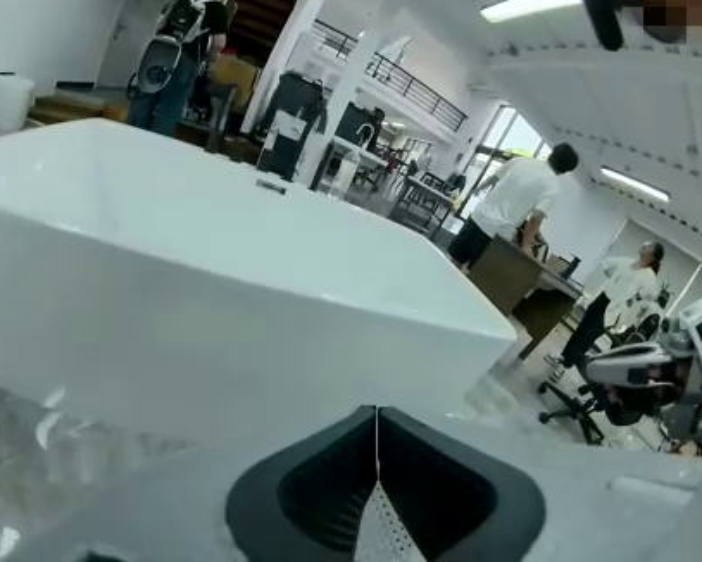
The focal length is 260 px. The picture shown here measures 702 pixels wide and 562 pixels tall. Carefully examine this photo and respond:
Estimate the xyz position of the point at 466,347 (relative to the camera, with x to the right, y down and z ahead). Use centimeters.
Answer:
(29.0, 17.0, 60.6)

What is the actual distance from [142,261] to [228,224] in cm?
64.7

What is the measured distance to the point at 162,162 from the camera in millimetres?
766

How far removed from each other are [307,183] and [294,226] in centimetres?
238.1

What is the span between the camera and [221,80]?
229.2cm

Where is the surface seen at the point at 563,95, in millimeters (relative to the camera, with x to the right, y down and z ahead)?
(2805, -2539, 2383)

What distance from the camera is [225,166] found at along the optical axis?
836 millimetres

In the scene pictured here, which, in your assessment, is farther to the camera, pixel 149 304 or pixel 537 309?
pixel 537 309

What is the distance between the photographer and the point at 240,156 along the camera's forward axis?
2832 millimetres

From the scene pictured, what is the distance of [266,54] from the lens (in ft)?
10.786

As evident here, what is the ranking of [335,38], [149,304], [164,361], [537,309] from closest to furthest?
[149,304], [164,361], [537,309], [335,38]

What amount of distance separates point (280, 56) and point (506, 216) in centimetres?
310.5

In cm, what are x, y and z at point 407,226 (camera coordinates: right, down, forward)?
(87.0, -84.3, 388.5)

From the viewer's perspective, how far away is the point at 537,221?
160.3 cm

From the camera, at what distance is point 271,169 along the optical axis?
2.584 meters

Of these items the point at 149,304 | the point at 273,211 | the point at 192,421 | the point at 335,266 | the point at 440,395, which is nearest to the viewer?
the point at 149,304

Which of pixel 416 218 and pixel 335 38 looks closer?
pixel 416 218

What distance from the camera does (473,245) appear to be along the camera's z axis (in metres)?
2.065

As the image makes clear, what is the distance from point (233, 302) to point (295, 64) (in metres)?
4.908

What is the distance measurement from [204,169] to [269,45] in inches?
164.80

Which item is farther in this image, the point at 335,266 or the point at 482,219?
the point at 482,219

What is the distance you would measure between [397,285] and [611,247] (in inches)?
218.48

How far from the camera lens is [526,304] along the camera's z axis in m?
1.950
